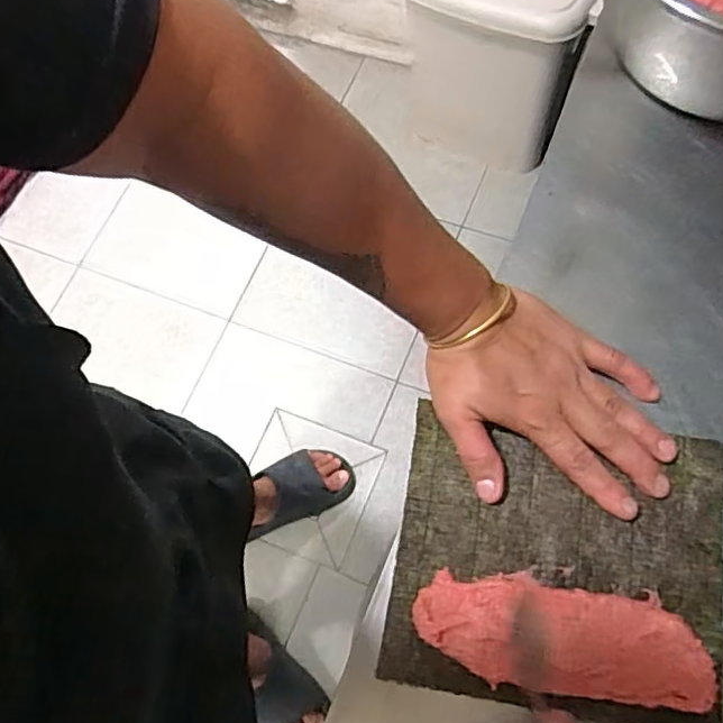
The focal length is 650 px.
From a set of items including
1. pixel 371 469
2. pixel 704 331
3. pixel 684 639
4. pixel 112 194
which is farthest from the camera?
pixel 112 194

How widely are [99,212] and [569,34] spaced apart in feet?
3.469

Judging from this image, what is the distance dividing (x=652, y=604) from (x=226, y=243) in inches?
48.11

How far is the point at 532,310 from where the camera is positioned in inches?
17.63

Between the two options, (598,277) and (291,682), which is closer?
(598,277)

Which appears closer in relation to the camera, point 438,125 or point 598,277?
point 598,277

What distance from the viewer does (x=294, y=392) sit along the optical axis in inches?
52.96

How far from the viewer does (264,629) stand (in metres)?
1.157

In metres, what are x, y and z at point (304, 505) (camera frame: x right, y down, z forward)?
(-0.108, 0.276, 1.230)

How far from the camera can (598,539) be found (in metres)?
0.415

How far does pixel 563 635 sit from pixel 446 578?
0.250 ft

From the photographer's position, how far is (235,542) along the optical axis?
70.0cm

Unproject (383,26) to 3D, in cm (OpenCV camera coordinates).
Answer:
(5.4, -81.8, 160.4)

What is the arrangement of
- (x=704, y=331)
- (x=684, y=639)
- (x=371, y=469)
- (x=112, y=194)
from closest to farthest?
(x=684, y=639)
(x=704, y=331)
(x=371, y=469)
(x=112, y=194)

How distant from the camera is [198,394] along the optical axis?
4.460 feet

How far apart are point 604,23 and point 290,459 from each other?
907 mm

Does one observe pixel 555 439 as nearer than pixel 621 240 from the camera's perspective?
Yes

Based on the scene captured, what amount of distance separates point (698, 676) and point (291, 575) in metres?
0.923

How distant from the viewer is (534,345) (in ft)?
1.403

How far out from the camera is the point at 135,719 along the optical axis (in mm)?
364

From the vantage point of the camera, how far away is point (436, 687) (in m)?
0.391

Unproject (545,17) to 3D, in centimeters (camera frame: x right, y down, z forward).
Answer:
(29.9, -56.0, 106.7)

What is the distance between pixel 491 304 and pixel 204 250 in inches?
44.40
